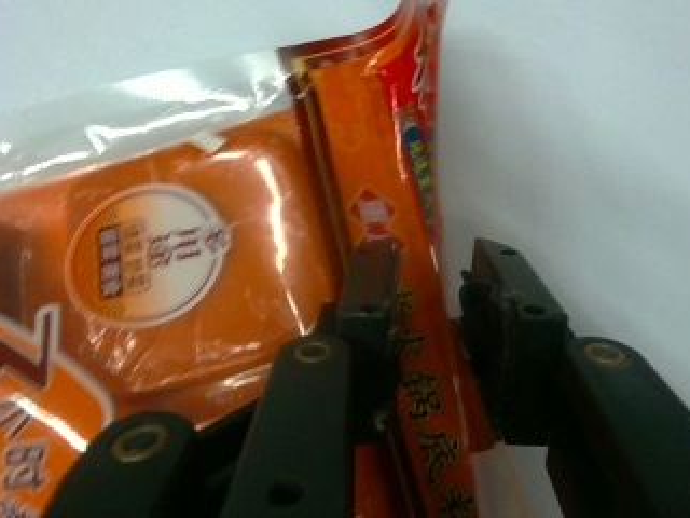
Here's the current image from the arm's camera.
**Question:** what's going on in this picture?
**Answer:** a black two-jawed gripper is at the edge of a shiny orange and red plastic packet with chinese writing, lying on a plain pale surface.

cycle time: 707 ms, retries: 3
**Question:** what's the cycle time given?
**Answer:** the cycle time is 707 ms.

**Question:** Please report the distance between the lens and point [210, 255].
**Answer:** 0.109 m

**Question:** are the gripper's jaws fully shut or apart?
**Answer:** apart

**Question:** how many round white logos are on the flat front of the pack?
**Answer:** just one

